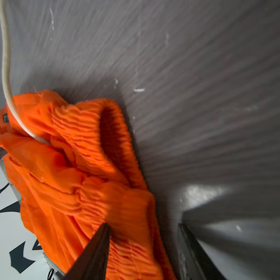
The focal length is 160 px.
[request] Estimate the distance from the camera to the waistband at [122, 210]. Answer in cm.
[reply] 9.0
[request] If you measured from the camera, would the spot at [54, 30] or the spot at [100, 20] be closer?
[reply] spot at [100, 20]
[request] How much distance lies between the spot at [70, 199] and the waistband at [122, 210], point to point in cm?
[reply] 4.3
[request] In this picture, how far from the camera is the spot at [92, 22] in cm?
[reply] 8.7
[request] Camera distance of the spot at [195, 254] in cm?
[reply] 6.6
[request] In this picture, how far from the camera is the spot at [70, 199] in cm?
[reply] 10.9
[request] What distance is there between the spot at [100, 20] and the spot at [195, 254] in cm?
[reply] 11.5
